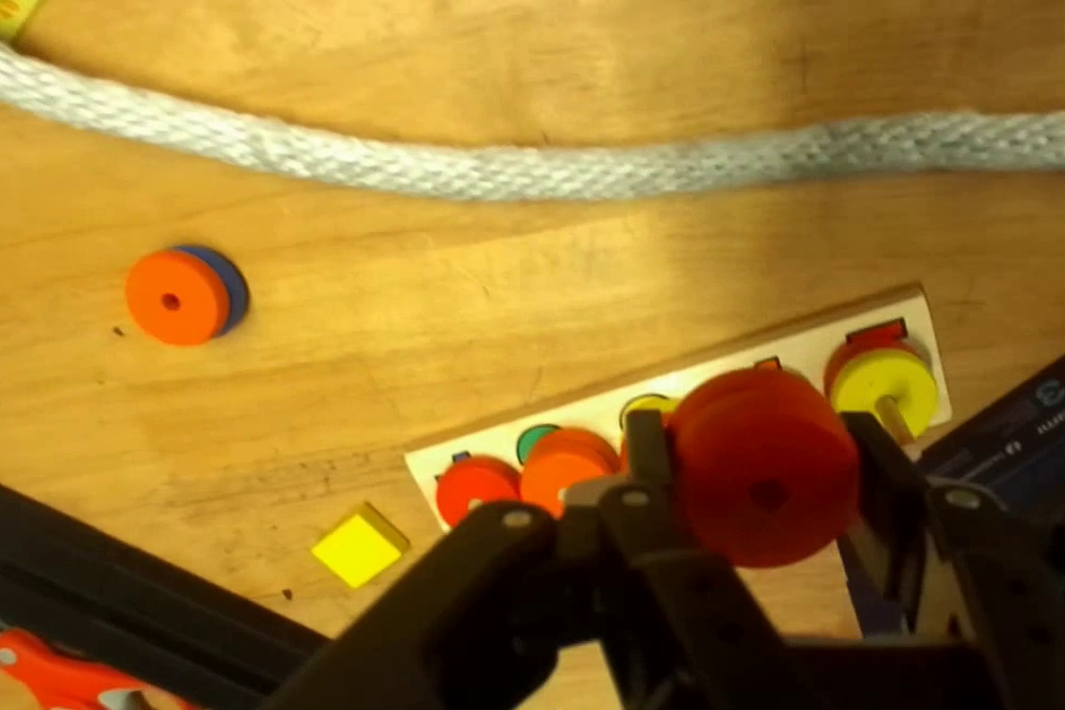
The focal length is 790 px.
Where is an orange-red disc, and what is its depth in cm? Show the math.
Position in the image: (177, 292)
Endpoints: (139, 261), (213, 335)
Size in pixels = √((213 − 139)² + (335 − 261)²) = 105 px
Actual size ≈ 3.7 cm
Depth = focal length × actual size ÷ size in pixels = 790 × 3.7 ÷ 105 = 27.8 cm
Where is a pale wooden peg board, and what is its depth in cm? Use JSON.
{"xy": [805, 339], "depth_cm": 30.6}
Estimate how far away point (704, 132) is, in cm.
27.9
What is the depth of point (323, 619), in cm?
39.1
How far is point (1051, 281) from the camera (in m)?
0.295
